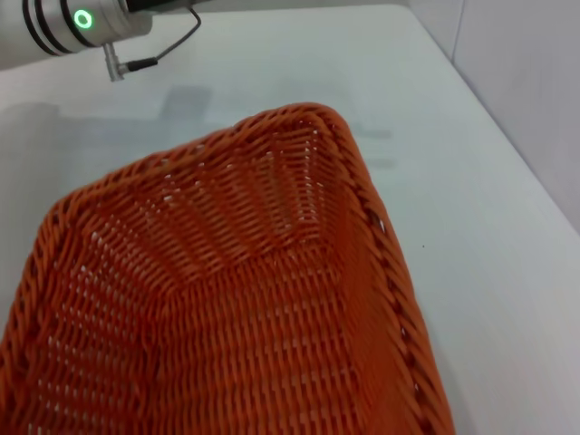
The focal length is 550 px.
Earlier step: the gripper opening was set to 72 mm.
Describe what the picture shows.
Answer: An empty reddish-orange woven basket sits on a white surface, with part of a white robotic device with a glowing green ring and a cable at the upper left.
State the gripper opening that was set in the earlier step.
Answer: 72 mm
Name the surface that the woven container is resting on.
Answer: A white tabletop
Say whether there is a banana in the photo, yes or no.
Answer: No
How far back from the lens is pixel (245, 169) in metres?
Answer: 0.362
Where along the depth axis is the basket at pixel (236, 299), counting from the camera in metres?
Answer: 0.378
